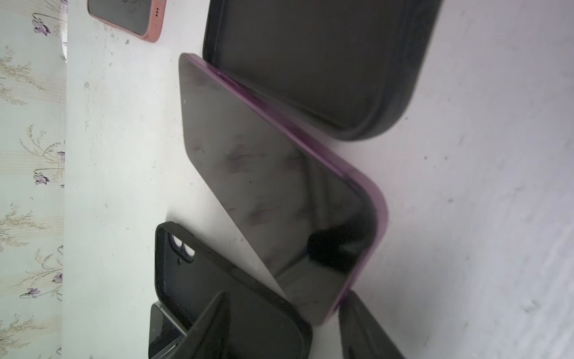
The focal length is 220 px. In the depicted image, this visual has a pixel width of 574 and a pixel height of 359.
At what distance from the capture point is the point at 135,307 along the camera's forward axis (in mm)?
259

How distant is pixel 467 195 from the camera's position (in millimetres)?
86

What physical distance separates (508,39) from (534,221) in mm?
59

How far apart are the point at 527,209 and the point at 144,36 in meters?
0.267

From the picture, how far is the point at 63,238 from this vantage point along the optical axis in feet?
1.455

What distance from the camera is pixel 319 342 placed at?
12.6 centimetres

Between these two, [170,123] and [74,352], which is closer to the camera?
[170,123]

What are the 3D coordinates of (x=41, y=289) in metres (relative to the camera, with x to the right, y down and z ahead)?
(-0.484, 0.202, 0.446)

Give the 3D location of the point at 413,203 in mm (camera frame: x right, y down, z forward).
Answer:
(54, 10, 97)

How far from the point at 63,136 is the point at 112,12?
0.302 m

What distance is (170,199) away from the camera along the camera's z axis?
8.01 inches

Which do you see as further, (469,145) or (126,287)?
(126,287)

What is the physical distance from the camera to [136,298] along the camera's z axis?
0.256m

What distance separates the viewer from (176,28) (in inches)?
7.15

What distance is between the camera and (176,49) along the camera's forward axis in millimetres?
183

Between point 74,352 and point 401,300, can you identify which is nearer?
point 401,300

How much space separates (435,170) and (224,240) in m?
0.137
